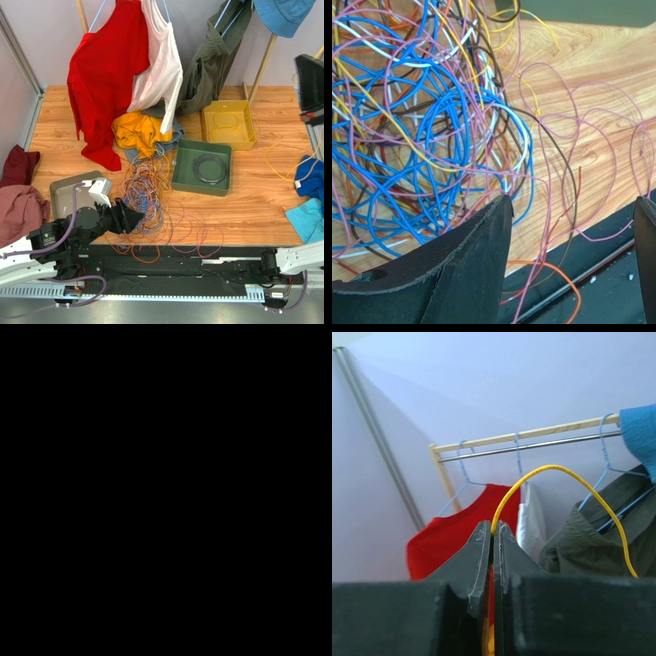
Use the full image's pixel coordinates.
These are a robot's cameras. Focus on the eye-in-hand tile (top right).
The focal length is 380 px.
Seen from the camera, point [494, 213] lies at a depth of 0.124 m.
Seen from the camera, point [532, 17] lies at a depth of 0.324 m.
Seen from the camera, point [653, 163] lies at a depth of 0.365 m.
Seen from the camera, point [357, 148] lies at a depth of 0.252 m.
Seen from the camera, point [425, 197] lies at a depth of 0.253 m.
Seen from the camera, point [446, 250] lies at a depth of 0.095 m.
